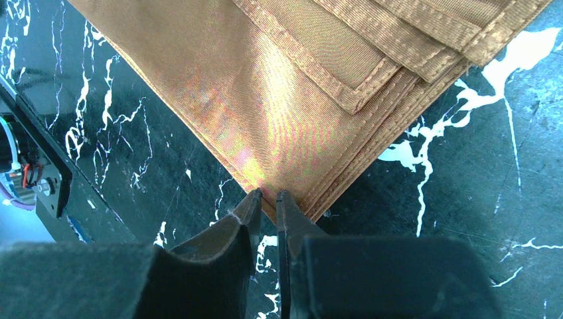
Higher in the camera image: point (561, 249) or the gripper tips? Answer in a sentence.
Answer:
In the camera image, the gripper tips appear higher than point (561, 249).
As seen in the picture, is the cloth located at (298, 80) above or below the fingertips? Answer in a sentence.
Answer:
In the picture, the cloth located at (298, 80) is above the fingertips.
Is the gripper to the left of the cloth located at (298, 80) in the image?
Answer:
yes
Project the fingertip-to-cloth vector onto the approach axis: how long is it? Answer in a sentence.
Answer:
To be level with the cloth, the gripper must still advance 3 centimetres.
